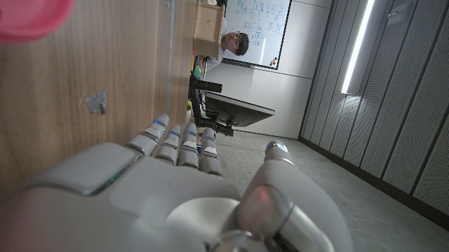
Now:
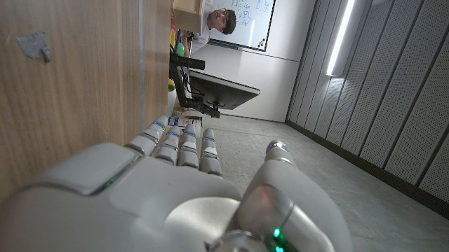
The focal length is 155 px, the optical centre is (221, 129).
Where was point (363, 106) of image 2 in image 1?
[383, 126]
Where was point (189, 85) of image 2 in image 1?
[204, 105]
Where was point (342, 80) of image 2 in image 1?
[358, 98]
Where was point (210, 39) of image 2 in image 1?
[223, 59]
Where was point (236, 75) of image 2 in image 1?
[248, 93]
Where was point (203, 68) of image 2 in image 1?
[219, 91]
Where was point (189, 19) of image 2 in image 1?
[208, 46]
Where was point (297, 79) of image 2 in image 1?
[310, 96]
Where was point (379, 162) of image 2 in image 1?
[406, 187]
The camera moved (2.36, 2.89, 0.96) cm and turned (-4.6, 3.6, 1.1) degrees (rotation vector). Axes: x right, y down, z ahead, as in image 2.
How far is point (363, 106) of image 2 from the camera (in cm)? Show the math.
In image 1: (383, 126)
Lens distortion: small
Without the rotation = (383, 126) rotated by (4.6, -3.6, -1.1) degrees = (364, 111)
Shift in y = 111 - 106 = 5 px, too small to triangulate
Estimated depth ≈ 138.9 cm
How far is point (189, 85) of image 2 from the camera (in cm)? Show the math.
In image 1: (204, 105)
Lens distortion: small
Without the rotation = (204, 105) rotated by (4.6, -3.6, -1.1) degrees = (193, 92)
Shift in y = 92 - 85 = 7 px, too small to triangulate
Estimated depth ≈ 90.0 cm
